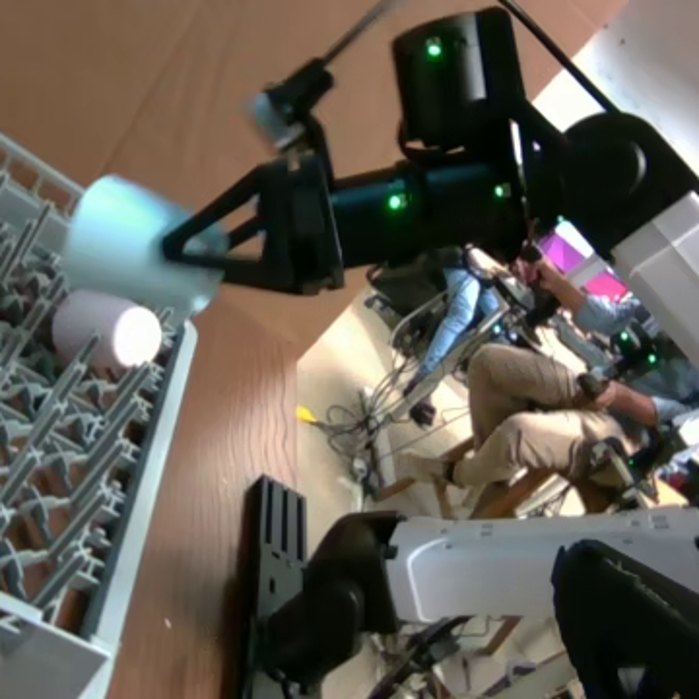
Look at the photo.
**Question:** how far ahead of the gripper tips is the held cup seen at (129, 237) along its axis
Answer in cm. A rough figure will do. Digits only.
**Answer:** 31

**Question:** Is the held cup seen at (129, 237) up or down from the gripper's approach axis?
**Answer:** down

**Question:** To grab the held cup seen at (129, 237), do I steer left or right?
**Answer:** left

